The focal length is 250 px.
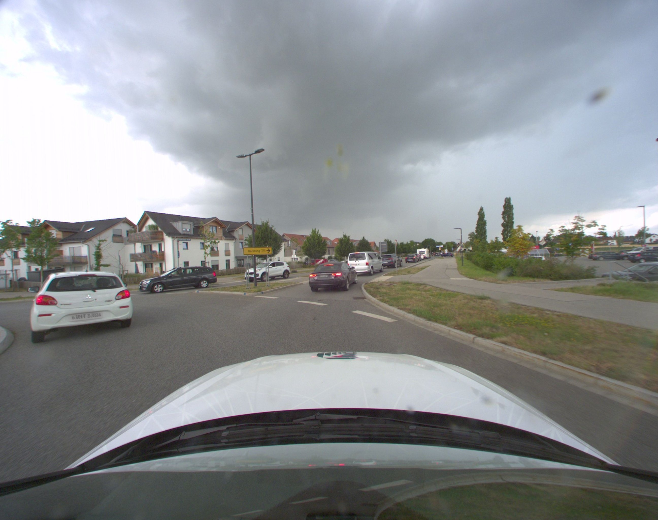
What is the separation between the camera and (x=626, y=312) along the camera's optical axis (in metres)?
5.44

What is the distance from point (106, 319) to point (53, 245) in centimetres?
1888

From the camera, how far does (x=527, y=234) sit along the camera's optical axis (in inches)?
1041

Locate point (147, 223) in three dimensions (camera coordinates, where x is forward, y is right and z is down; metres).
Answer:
(37.56, -28.43, -5.21)

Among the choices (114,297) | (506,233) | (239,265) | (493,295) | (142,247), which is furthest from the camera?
(506,233)

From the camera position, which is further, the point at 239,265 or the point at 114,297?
the point at 239,265

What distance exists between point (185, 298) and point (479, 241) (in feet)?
234

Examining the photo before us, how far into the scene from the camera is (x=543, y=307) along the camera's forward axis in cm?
623

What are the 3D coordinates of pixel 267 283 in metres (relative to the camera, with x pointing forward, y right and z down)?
(16.92, -4.53, 1.70)

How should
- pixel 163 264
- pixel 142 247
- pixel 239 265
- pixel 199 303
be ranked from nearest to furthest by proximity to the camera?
pixel 199 303 → pixel 163 264 → pixel 142 247 → pixel 239 265

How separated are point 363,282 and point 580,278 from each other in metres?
10.7

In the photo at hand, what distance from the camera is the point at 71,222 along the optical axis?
39.9m

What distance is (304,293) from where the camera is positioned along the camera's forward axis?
11.7 metres

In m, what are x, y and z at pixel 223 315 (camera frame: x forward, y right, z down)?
(7.18, -3.20, 1.64)

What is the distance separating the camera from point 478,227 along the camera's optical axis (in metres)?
78.4

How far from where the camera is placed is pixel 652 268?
14774mm

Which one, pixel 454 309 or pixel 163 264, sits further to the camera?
pixel 163 264

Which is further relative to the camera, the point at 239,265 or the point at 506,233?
the point at 506,233

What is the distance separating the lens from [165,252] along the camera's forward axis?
3562 centimetres

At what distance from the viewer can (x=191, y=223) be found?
123 ft

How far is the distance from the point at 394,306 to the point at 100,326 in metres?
7.35

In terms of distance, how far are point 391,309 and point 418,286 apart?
464 centimetres

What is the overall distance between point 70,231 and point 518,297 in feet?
183
